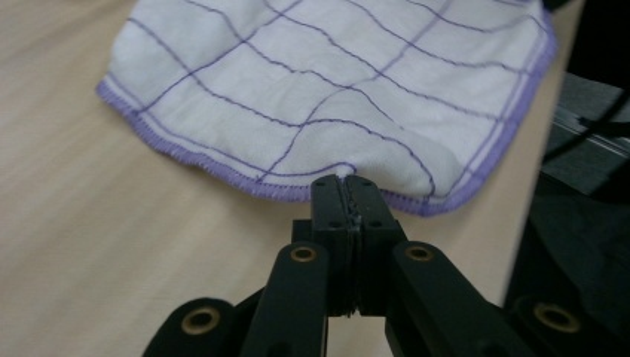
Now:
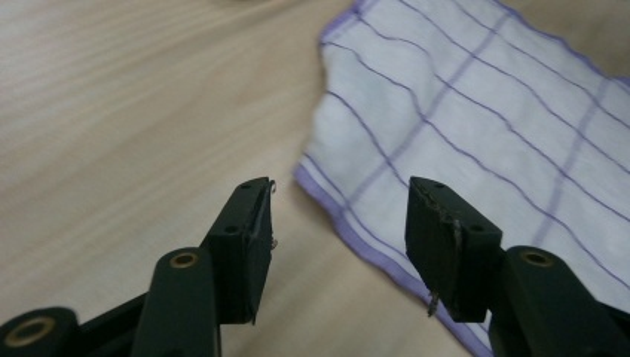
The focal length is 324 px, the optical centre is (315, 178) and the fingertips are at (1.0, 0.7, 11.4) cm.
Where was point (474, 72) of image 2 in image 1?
[310, 1]
